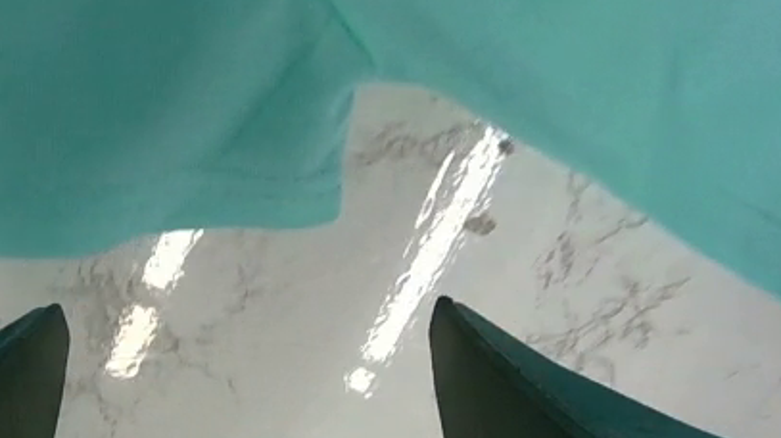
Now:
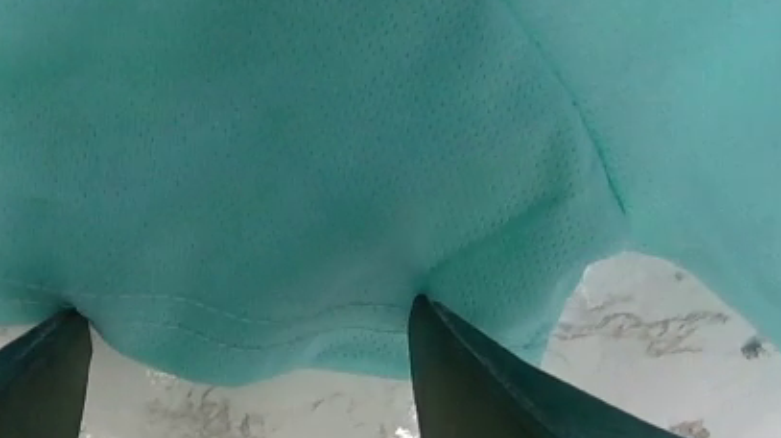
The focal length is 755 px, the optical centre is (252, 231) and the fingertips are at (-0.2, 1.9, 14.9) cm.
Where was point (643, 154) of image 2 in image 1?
[374, 6]
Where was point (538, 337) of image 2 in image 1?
[330, 161]
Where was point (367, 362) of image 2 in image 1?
[212, 214]
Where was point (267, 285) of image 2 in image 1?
[116, 164]
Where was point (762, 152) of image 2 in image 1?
out of view
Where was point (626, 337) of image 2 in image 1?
[408, 156]
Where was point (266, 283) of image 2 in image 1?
[115, 163]
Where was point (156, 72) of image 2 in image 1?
out of view
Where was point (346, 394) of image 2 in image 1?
[203, 245]
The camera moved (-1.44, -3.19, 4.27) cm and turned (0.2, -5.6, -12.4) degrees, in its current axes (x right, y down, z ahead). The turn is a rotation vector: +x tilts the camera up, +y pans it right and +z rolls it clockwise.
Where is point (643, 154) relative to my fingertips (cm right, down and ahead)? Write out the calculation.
Match in image 1: (374, 6)
Lens distortion: small
With the camera's turn undone = (374, 6) rotated by (-0.2, 5.6, 12.4) degrees = (497, 44)
Shift in x = 497 − 643 = -146 px
Pixels from centre = 497 − 252 = 245 px
Depth = (focal length × move right − pixels from centre × move ahead) ÷ shift = (755 × (-1.44) − 245 × 4.27) ÷ (-146) = (-1087.2 − 1046.15) ÷ (-146) = -2133.35 ÷ (-146) = 14.6 cm
Right of the camera = (x − centre x) × depth ÷ focal length = (643 − 252) × 14.6 ÷ 755 = 7.6 cm
Down from the camera = (y − centre y) × depth ÷ focal length = (154 − 231) × 14.6 ÷ 755 = -1.5 cm
Offset = (right, down, depth) − fingertips = (7.6, -1.5, 14.6) − (-0.2, 1.9, 14.9) = (7.8, -3.4, -0.3) cm
Would closing now pinch that exact spot? no
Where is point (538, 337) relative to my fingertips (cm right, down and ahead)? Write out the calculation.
Match in image 1: (330, 161)
Lens distortion: small
With the camera's turn undone = (330, 161) rotated by (-0.2, 5.6, 12.4) degrees = (418, 189)
Shift in y = 189 − 337 = -148 px
Pixels from centre = 189 − 231 = -42 px
Depth = (focal length × move down − pixels from centre × move ahead) ÷ shift = (755 × (-3.19) − (-42) × 4.27) ÷ (-148) = (-2408.45 − (-179.34)) ÷ (-148) = -2229.11 ÷ (-148) = 15.1 cm
Right of the camera = (x − centre x) × depth ÷ focal length = (538 − 252) × 15.1 ÷ 755 = 5.7 cm
Down from the camera = (y − centre y) × depth ÷ focal length = (337 − 231) × 15.1 ÷ 755 = 2.1 cm
Offset = (right, down, depth) − fingertips = (5.7, 2.1, 15.1) − (-0.2, 1.9, 14.9) = (5.9, 0.2, 0.2) cm
Would closing now pinch that exact spot? no
